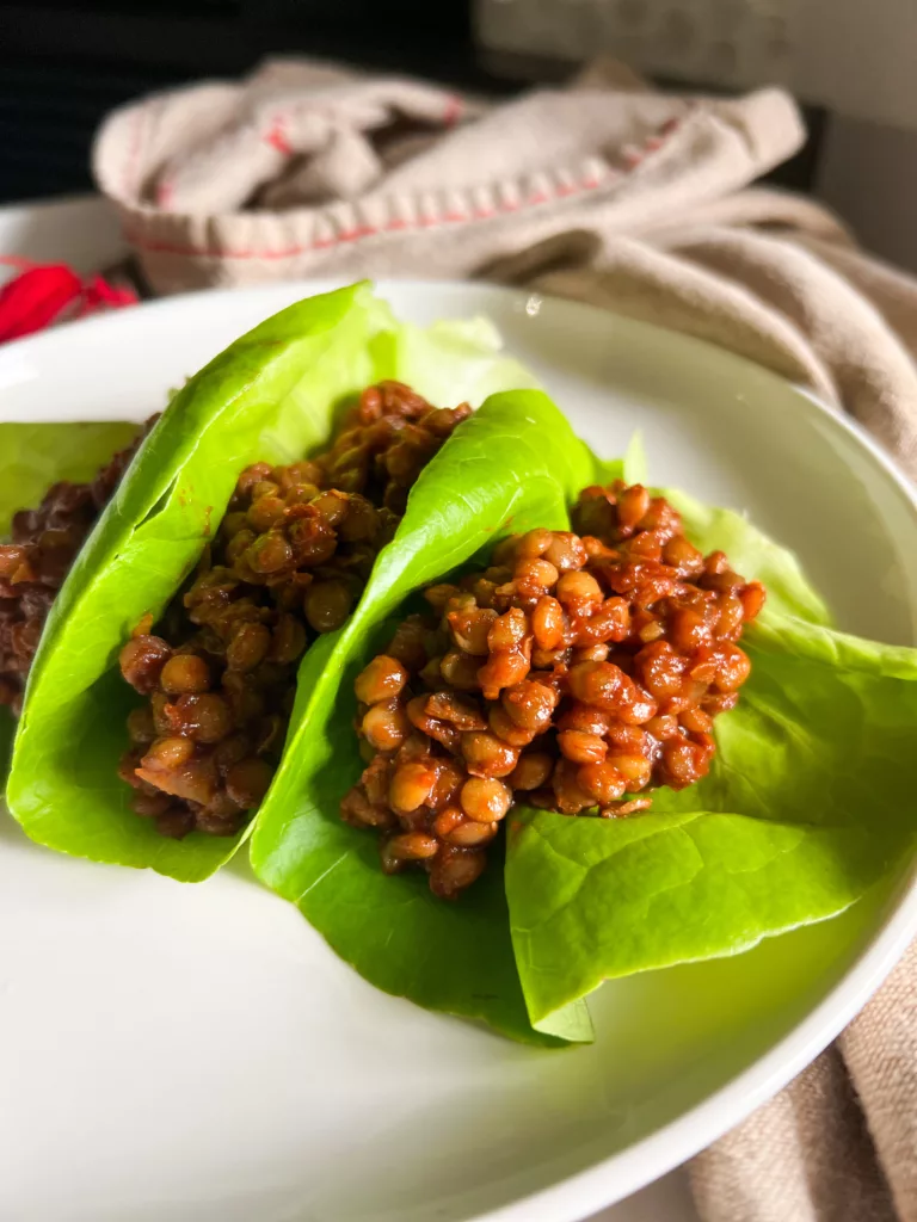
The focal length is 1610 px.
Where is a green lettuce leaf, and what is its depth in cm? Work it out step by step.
Pixel: (324, 753)
Edges: (373, 982), (496, 396)
Size in pixels = sqrt((496 - 373)^2 + (982 - 396)^2) = 599 px
Actual size ≈ 9.4 cm
Depth = focal length * actual size / size in pixels = 1610 * 9.4 / 599 = 25.3 cm
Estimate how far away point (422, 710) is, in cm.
24.7
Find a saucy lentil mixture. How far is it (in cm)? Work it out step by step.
Pixel: (266, 612)
Edges: (142, 814), (402, 386)
Size in pixels = sqrt((402 - 142)^2 + (814 - 386)^2) = 501 px
Actual size ≈ 8.1 cm
Depth = focal length * actual size / size in pixels = 1610 * 8.1 / 501 = 26.0 cm
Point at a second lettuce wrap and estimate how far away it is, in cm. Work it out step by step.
Pixel: (173, 535)
Edges: (22, 822), (369, 290)
Size in pixels = sqrt((369 - 22)^2 + (822 - 290)^2) = 635 px
Actual size ≈ 10.3 cm
Depth = focal length * actual size / size in pixels = 1610 * 10.3 / 635 = 26.1 cm
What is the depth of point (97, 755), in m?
0.270
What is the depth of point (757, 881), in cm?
23.6
